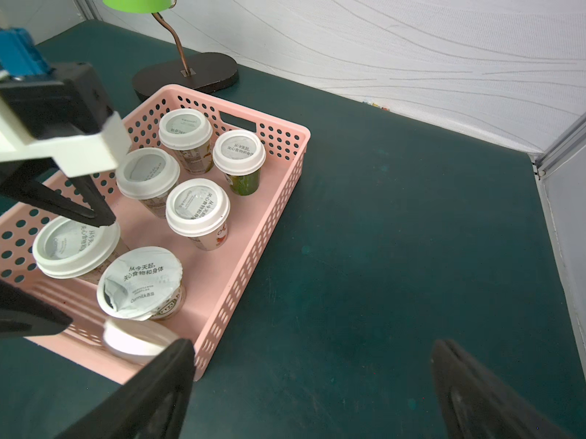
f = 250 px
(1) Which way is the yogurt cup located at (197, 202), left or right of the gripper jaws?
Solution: Hmm, left.
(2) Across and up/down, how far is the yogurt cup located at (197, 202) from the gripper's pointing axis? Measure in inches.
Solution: You'd move 5.4 in left and 1.3 in down.
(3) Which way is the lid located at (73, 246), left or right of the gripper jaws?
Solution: Hmm, left.
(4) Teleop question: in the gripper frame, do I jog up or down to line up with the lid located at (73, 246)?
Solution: The gripper should go down.
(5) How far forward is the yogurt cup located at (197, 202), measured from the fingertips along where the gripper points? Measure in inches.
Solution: 8.4 in forward.
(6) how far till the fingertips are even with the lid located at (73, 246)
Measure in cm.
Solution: Around 15.2 cm to go.
